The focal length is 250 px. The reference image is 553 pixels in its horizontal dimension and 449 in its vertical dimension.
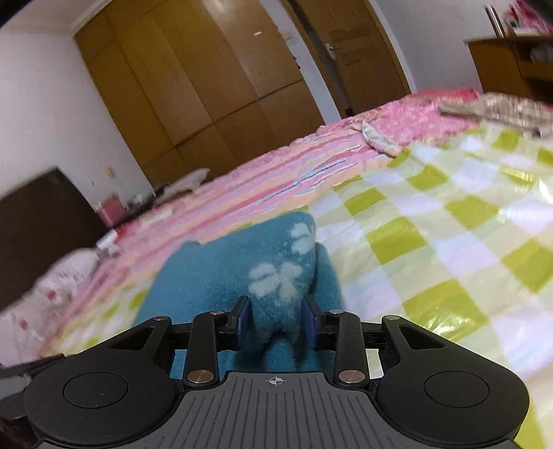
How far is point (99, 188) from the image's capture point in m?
1.59

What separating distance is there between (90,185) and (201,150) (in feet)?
3.34

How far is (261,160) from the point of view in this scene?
108.9 centimetres

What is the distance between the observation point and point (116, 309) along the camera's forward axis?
18.86 inches

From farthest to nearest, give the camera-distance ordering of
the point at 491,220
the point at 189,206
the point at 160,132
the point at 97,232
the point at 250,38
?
the point at 160,132
the point at 250,38
the point at 97,232
the point at 189,206
the point at 491,220

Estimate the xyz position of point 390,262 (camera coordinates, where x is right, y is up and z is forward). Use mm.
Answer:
(112, -24, 239)

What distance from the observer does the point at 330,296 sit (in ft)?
0.58

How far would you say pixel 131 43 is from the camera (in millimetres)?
1552

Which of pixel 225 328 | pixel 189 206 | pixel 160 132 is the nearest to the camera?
pixel 225 328

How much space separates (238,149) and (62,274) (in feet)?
5.71

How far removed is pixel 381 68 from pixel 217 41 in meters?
1.68

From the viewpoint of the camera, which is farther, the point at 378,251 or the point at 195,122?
the point at 195,122

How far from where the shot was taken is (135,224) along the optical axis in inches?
49.88

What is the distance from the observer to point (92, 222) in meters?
1.27

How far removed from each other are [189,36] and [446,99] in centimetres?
204.4

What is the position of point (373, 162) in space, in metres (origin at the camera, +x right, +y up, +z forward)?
(0.196, 0.155, 0.485)

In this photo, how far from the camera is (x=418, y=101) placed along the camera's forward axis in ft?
2.66

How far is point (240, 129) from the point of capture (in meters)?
2.04

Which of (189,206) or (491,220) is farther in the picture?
(189,206)

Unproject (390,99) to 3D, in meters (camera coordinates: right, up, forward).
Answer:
(1.213, 1.498, 2.296)

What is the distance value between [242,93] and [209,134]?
1.488 feet

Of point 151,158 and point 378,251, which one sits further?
point 151,158

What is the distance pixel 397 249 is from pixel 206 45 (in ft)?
7.44
